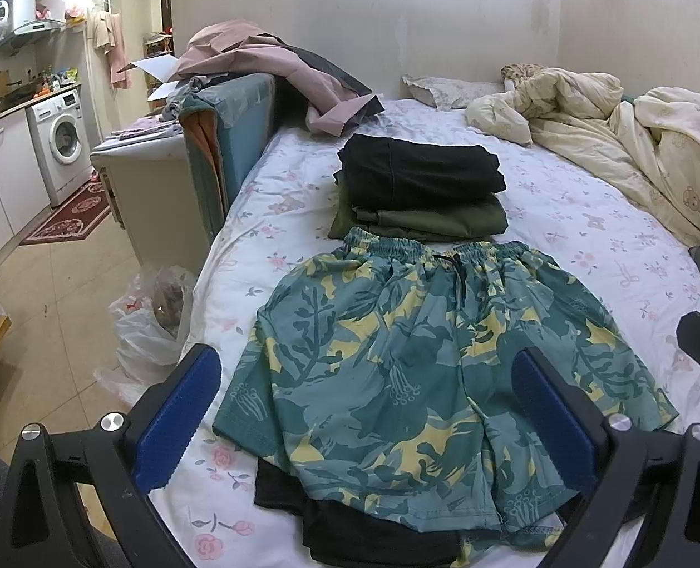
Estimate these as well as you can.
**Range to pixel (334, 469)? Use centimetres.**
The depth is 23.4 cm.

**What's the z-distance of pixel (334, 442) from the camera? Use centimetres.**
It's about 25.9 cm away.

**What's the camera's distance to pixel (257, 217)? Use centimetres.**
Around 55.3 cm.

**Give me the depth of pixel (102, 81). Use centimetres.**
About 195.4 cm.

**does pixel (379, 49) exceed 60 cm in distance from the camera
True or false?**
True

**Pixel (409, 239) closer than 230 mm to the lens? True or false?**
False

